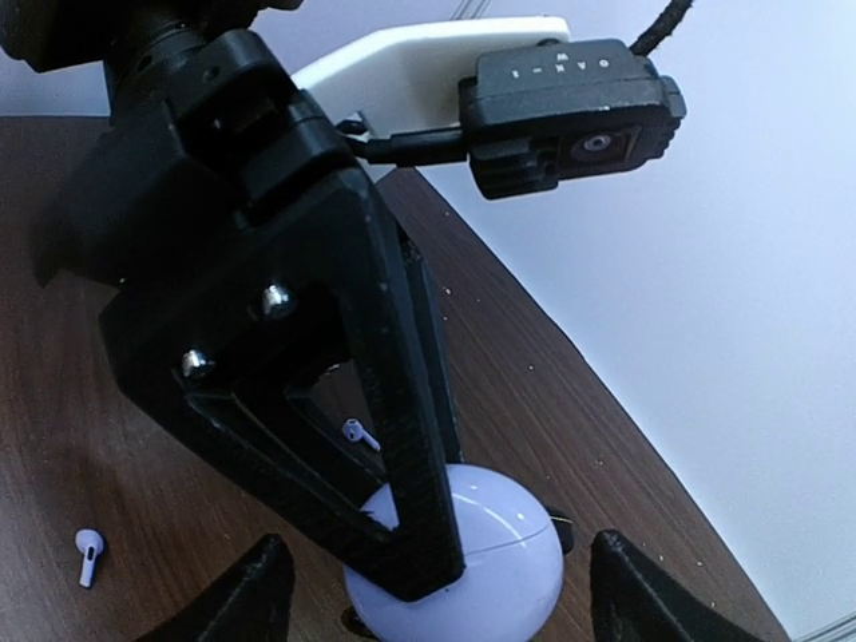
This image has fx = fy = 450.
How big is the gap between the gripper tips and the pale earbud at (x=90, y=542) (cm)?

21.6

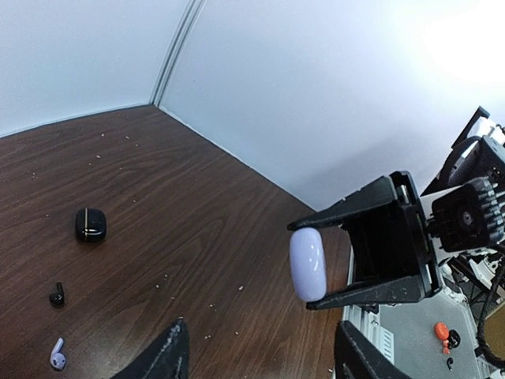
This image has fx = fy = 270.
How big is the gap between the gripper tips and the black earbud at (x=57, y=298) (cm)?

26.3

